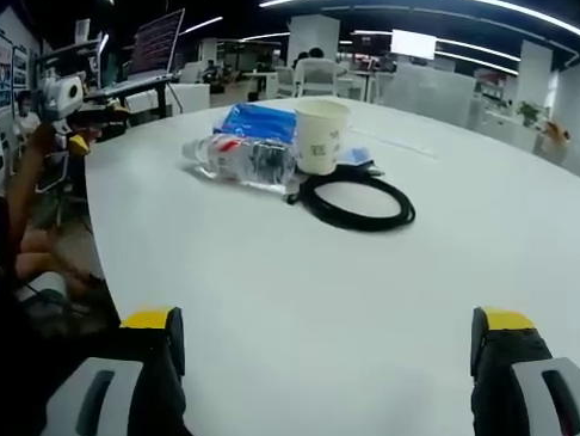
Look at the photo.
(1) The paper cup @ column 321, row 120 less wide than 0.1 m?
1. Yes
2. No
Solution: 1.
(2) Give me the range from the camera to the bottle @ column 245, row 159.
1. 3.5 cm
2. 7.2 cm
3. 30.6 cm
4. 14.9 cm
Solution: 3.
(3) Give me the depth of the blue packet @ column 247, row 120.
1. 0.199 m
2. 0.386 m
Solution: 2.
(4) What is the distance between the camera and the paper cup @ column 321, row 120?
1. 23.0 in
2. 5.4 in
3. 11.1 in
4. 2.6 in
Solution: 3.
